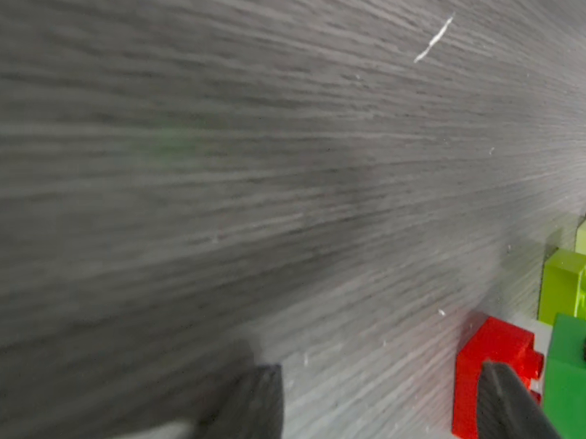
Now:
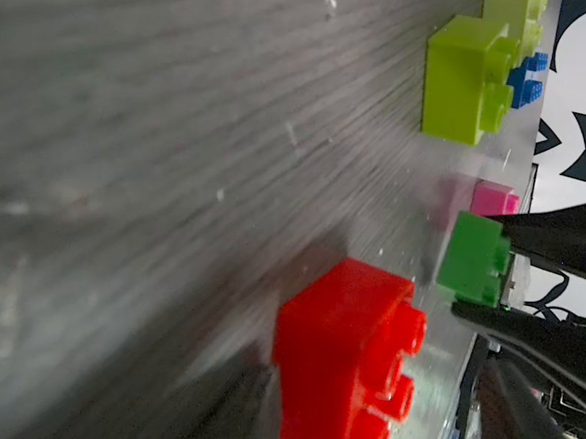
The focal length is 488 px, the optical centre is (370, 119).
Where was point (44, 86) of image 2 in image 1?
[451, 277]
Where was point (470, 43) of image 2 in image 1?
[570, 267]
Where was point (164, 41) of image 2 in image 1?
[470, 264]
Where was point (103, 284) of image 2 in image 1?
[445, 347]
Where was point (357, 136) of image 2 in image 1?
[509, 313]
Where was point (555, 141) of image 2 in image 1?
out of view
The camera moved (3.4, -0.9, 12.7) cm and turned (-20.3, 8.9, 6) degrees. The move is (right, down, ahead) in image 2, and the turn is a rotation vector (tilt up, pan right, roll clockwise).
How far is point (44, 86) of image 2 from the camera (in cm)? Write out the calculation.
Same point in image 1: (451, 277)
Lens distortion: small, but non-square pixels can throw off triangulation
Depth by eye ≈ 4.7 cm
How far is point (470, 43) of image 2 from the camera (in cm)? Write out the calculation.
Same point in image 1: (570, 267)
Lens distortion: small, but non-square pixels can throw off triangulation
Depth by eye ≈ 14.8 cm
